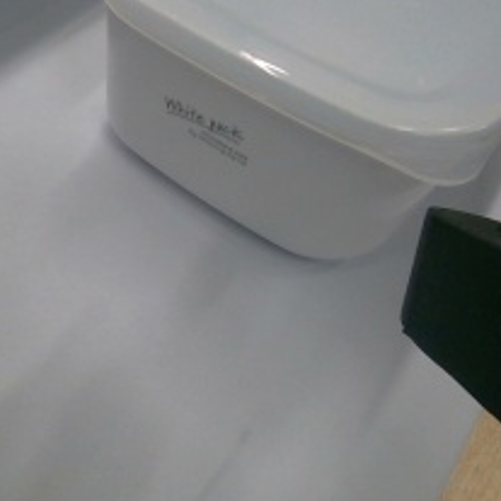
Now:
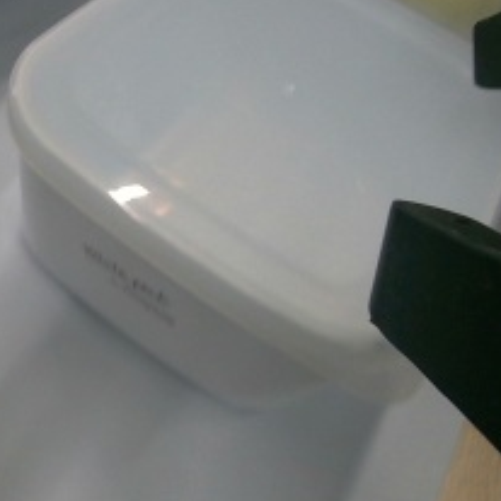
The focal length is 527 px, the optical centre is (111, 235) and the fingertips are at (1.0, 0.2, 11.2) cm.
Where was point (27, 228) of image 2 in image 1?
[111, 109]
